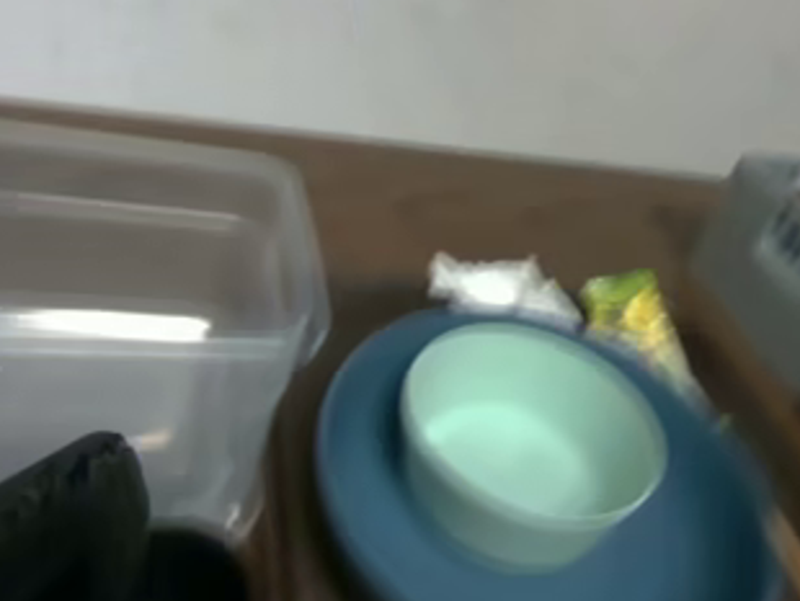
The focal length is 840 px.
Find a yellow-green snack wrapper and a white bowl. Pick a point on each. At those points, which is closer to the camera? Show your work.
Yellow-green snack wrapper: at (630, 315), depth ≈ 52.4 cm
White bowl: at (532, 432), depth ≈ 42.5 cm
Compare the depths: 42.5 < 52.4
Answer: white bowl
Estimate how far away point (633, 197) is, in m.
0.765
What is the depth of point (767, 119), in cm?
85.8
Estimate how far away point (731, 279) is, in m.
0.623
